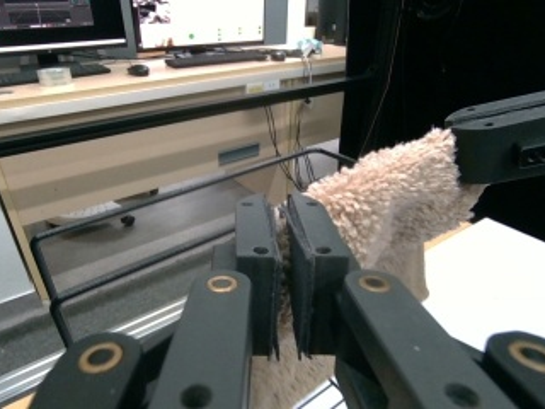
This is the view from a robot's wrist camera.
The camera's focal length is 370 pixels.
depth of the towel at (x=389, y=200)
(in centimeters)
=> 14.1 centimetres.
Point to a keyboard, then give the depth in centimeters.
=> (x=218, y=57), 160.4 centimetres
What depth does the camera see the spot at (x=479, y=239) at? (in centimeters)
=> 65.6 centimetres.
